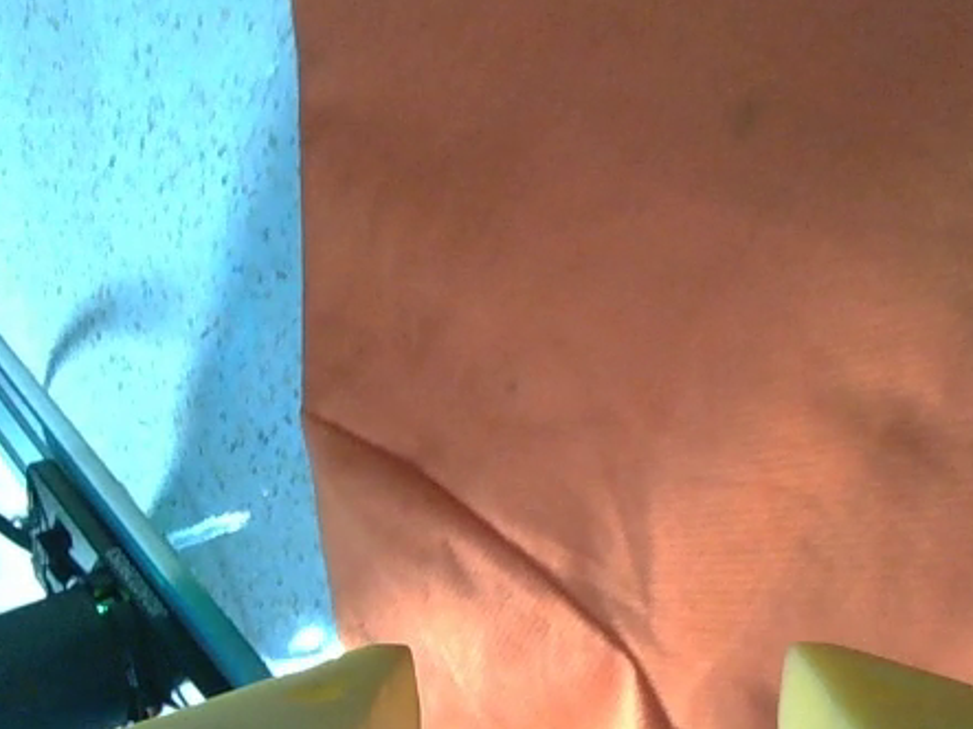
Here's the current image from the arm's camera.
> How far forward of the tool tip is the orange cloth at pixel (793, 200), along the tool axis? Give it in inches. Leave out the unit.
2.8
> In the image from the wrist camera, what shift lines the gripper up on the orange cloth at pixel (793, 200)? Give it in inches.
right by 1.3, then up by 1.4
